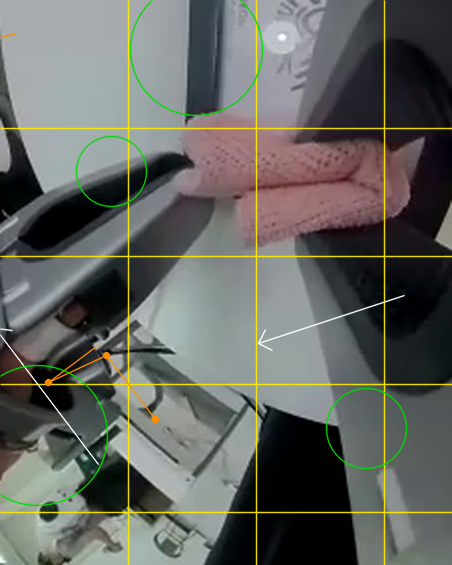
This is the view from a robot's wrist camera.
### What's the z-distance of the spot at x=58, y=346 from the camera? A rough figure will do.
approximately 106 mm

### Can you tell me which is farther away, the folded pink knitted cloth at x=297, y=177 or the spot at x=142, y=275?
the spot at x=142, y=275

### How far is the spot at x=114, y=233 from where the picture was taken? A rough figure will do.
approximately 107 mm

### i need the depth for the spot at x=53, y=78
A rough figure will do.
approximately 171 mm

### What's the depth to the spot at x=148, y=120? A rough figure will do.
approximately 159 mm

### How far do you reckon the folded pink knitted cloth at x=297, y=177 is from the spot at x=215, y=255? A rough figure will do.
approximately 98 mm

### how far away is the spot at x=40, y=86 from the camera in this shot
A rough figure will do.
approximately 180 mm

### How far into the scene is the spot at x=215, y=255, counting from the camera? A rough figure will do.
approximately 181 mm

